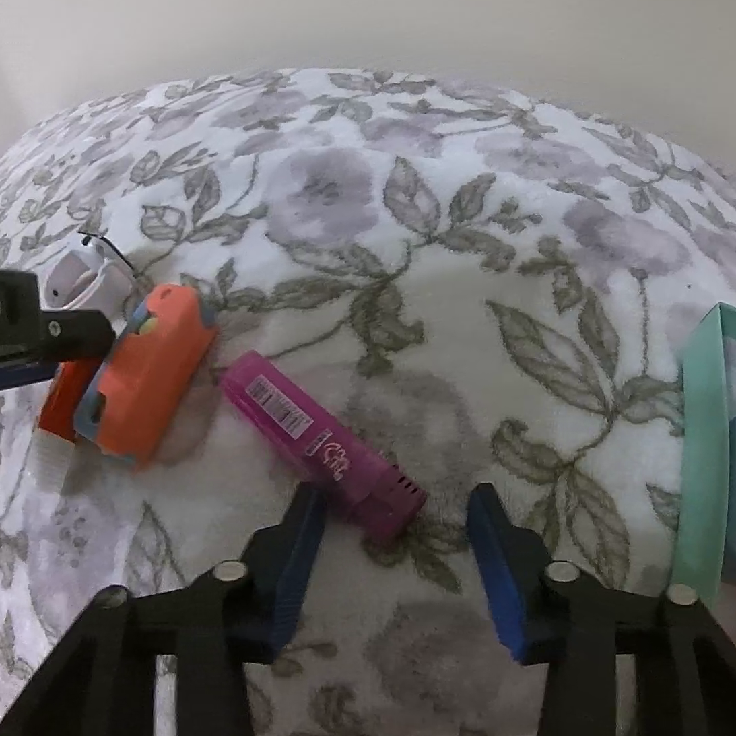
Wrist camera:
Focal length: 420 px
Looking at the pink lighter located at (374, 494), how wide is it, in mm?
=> 19 millimetres
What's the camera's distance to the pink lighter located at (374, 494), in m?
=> 0.117 metres
